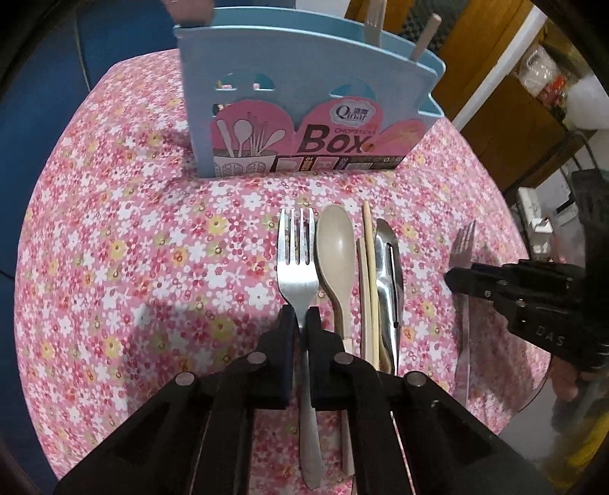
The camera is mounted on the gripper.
- nearer to lens (the spot at (233, 382) / the beige spoon at (337, 251)): The spot at (233, 382)
- the spot at (373, 310) camera range: 0.13 meters
- distance camera to the flowered tablecloth at (113, 236): 0.12 meters
- Euclidean distance the steel fork at (299, 274) to the spot at (287, 107): 0.10 meters
